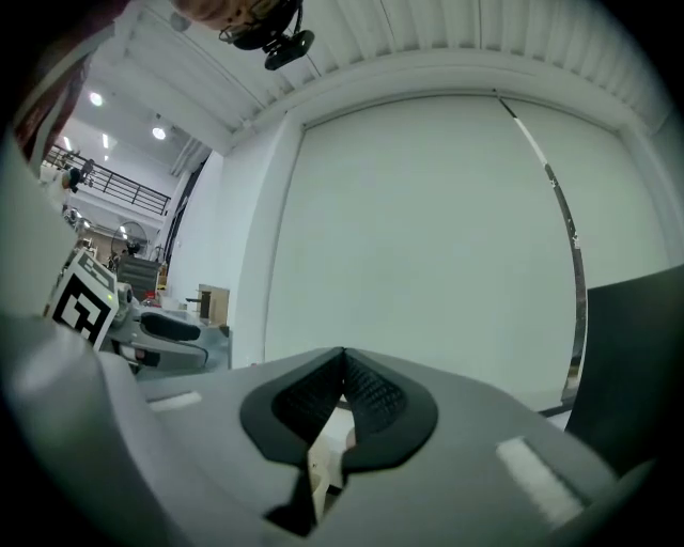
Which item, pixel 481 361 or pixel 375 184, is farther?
pixel 375 184

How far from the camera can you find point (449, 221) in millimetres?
655

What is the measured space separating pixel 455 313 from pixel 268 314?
40.02 inches

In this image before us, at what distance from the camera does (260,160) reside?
1.071 metres

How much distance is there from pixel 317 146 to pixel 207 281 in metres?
1.371

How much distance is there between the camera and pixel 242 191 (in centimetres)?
106.0

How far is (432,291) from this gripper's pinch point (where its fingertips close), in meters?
0.645

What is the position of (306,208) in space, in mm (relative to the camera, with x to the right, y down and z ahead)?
(-264, -412, 1001)

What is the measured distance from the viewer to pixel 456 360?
0.542 meters

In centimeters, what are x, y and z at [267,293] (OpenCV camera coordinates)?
(-51.1, 13.8, 98.3)

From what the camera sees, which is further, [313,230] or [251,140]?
[251,140]

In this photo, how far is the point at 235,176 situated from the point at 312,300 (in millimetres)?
1399

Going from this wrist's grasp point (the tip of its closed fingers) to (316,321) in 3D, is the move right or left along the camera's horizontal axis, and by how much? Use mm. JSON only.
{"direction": "left", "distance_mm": 148}

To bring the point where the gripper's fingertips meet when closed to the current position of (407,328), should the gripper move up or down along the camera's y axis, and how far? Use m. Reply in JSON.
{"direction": "down", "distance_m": 0.188}

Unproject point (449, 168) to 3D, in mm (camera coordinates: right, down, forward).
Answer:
(546, -553, 691)

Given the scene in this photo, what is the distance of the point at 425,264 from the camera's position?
66.6 centimetres

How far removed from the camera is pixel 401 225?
2.425 feet

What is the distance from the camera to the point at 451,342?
1.861 feet

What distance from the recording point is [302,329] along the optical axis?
2.744 ft

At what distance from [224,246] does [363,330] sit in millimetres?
1081

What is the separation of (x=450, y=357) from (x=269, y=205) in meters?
1.323

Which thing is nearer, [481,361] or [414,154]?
[481,361]

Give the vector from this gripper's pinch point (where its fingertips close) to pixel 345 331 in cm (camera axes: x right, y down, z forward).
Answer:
(0.2, 23.3, 64.0)

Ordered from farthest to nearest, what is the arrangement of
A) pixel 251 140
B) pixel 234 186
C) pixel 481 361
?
1. pixel 251 140
2. pixel 234 186
3. pixel 481 361

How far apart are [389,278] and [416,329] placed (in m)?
0.251

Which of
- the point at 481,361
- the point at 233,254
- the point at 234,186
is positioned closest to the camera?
the point at 481,361

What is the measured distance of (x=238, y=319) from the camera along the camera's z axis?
31.34 inches
